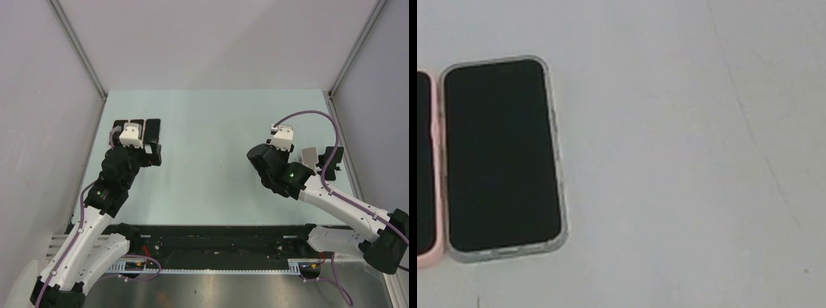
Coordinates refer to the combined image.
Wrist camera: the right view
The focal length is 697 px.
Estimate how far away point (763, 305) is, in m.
0.418
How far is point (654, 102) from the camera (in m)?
0.488
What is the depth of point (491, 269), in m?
0.426
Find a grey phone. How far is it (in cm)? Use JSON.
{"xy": [505, 155], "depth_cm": 45.5}
